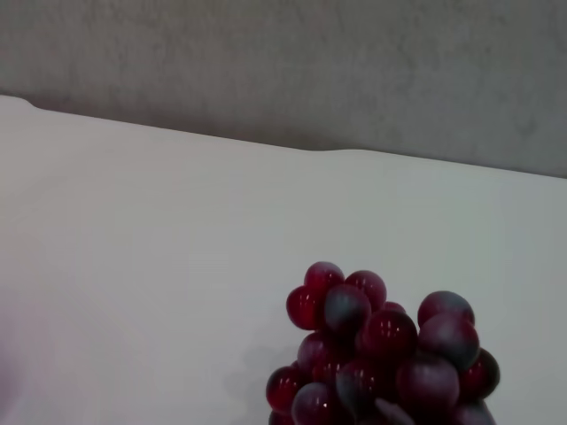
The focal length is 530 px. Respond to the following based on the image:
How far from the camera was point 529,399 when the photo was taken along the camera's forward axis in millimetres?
264

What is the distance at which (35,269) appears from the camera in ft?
1.11

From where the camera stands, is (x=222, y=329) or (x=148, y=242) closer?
(x=222, y=329)

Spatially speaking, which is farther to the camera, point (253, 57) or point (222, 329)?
point (253, 57)

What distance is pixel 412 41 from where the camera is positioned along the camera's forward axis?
18.43 inches

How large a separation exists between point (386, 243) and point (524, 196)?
145 millimetres

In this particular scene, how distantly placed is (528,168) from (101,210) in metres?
0.36

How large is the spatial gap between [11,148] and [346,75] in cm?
32.0

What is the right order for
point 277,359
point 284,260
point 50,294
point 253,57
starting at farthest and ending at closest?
point 253,57 → point 284,260 → point 50,294 → point 277,359

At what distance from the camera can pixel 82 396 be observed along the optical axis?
0.25 m

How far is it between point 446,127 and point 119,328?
13.31 inches

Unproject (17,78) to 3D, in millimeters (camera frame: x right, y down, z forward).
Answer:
(-324, -162, 646)

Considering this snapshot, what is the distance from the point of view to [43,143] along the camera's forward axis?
517 millimetres

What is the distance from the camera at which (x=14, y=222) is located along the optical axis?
1.274 feet

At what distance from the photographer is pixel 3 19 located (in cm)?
60.6

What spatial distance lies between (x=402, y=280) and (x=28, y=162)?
0.34m

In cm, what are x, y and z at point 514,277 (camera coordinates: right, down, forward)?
(14.7, 4.2, 35.5)

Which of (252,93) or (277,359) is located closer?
(277,359)

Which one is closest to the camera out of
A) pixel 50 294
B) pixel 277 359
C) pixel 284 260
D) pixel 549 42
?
pixel 277 359

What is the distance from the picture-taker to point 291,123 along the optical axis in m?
0.55

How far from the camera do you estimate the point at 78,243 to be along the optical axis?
1.203 feet

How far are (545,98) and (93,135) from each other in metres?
0.42

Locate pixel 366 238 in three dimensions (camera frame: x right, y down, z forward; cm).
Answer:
(5.6, 1.8, 39.0)
